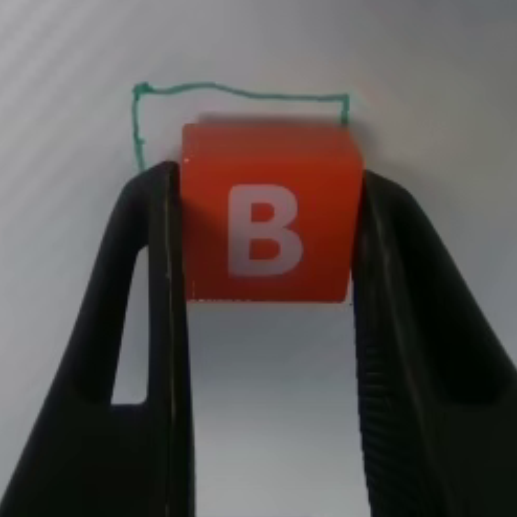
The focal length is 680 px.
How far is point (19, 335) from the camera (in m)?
0.151
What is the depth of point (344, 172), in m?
0.113
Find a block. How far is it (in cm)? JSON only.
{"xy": [268, 174], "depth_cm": 11.4}
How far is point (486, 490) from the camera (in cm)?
7.0
